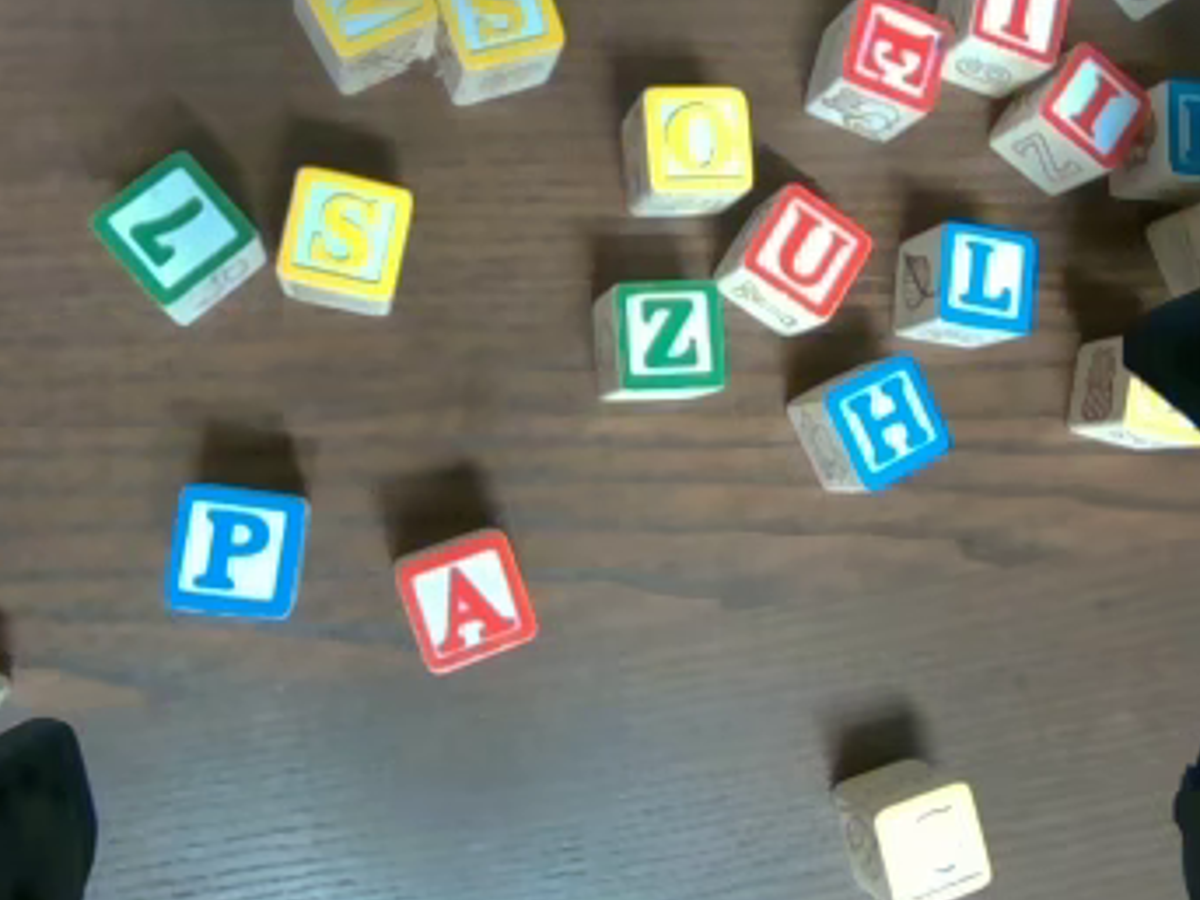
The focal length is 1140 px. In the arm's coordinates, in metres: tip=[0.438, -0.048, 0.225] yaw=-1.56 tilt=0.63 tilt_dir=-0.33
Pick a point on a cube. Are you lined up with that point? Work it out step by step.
Cube: pixel (963, 292)
Where the gripper would land if lowered vertically: (436, 620)
Gap right in the image ≈ 0.148 m
Gap up in the image ≈ 0.092 m
Image right, in the arm's axes = (cos(yaw), sin(yaw)) = (cos(-1.56), sin(-1.56)) = (0.011, -1.000)
Image up, in the arm's axes = (-sin(yaw), cos(yaw)) = (1.000, 0.011)
Move = gap right * image right + gap up * image up = 0.148 * (0.011, -1.000) + 0.092 * (1.000, 0.011) = (0.094, -0.147) m
Goal = tip + move = (0.438, -0.048) + (0.094, -0.147) = (0.532, -0.195) m
Length of the move = sqrt(0.094^2 + (-0.147)^2) = 0.174 m
Lined up (within 0.02 m)? 0.174 >= 0.02, so no
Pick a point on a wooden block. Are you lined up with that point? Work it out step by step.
Wooden block: pixel (904, 803)
Where the gripper would land if lowered vertically: (436, 620)
Gap right in the image ≈ 0.128 m
Gap up in the image ≈ -0.050 m
Image right, in the arm's axes = (cos(yaw), sin(yaw)) = (cos(-1.56), sin(-1.56)) = (0.011, -1.000)
Image up, in the arm's axes = (-sin(yaw), cos(yaw)) = (1.000, 0.011)
Move = gap right * image right + gap up * image up = 0.128 * (0.011, -1.000) + (-0.050) * (1.000, 0.011) = (-0.049, -0.129) m
Goal = tip + move = (0.438, -0.048) + (-0.049, -0.129) = (0.389, -0.177) m
Length of the move = sqrt((-0.049)^2 + (-0.129)^2) = 0.138 m
Lined up (within 0.02 m)? 0.138 >= 0.02, so no
